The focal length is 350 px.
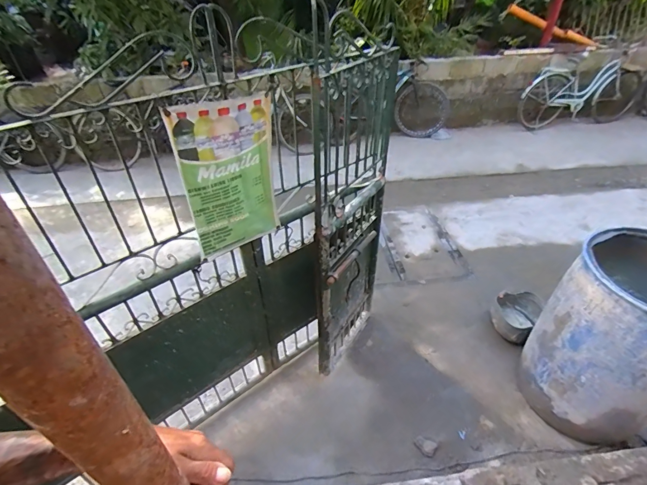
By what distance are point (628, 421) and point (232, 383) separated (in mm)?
1679

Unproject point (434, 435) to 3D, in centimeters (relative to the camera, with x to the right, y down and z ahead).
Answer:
(51.7, 89.6, 164.6)

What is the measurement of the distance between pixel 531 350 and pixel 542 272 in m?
0.764

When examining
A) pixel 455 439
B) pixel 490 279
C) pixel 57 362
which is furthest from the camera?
pixel 490 279

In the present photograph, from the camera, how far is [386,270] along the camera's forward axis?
238.1 centimetres

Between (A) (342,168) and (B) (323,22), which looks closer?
(B) (323,22)

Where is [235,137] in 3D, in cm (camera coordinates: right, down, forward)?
(-27.1, -32.5, 109.3)

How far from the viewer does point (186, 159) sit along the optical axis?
3.405ft

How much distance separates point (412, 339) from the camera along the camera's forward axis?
1.999 metres

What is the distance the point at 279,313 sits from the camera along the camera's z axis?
5.449 feet

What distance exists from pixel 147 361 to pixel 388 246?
1.722 m

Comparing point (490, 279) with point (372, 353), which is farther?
point (490, 279)

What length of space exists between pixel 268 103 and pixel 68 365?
1.045 m

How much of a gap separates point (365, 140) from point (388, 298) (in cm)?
113.8

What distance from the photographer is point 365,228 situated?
5.421ft

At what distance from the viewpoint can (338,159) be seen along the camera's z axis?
4.342ft

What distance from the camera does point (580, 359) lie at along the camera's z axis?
55.01 inches

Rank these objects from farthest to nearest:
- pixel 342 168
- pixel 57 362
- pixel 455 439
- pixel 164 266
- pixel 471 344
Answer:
pixel 471 344, pixel 455 439, pixel 342 168, pixel 164 266, pixel 57 362

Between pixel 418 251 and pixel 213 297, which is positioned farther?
pixel 418 251

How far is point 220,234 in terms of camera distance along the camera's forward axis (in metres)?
1.214

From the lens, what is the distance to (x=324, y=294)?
147.6cm

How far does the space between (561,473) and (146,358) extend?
1.678 m

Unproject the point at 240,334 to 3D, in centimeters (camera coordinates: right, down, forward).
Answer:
(-36.7, 40.3, 156.2)
